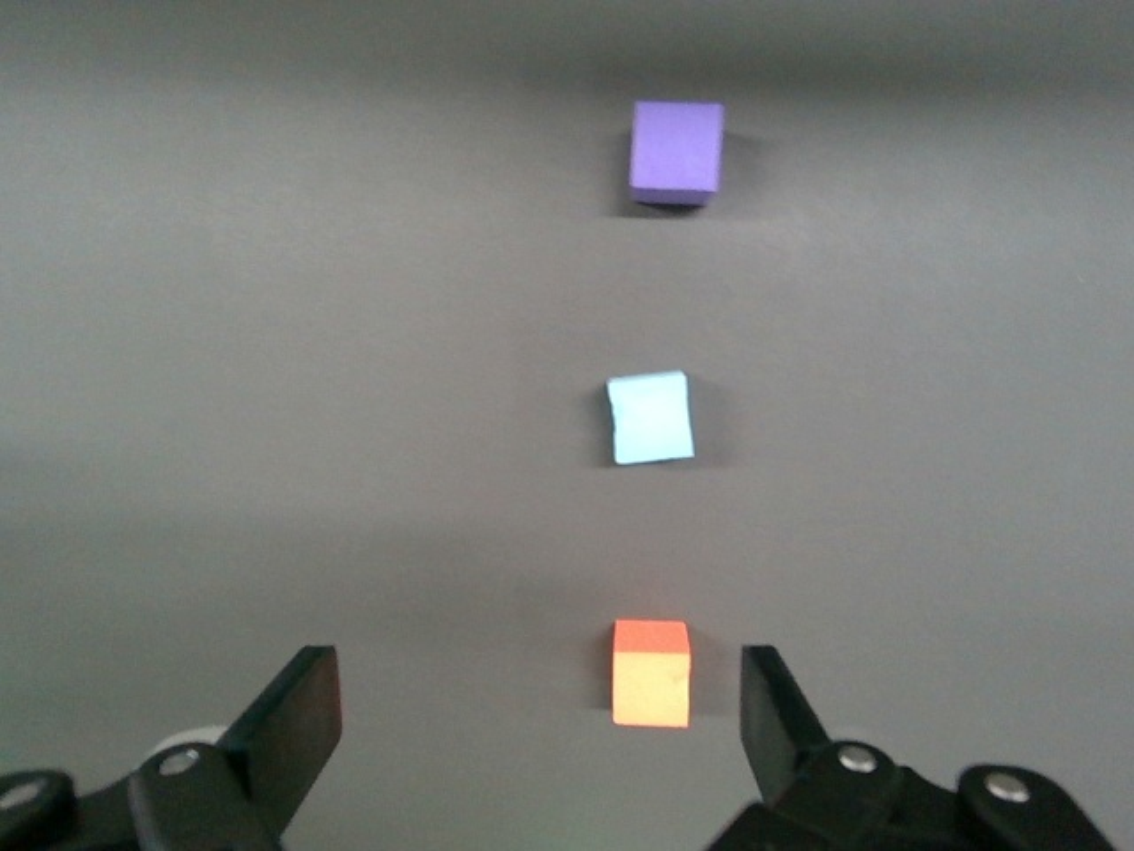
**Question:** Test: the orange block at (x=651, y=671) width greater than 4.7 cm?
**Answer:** Yes.

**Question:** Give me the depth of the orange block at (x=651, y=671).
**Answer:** About 54.5 cm.

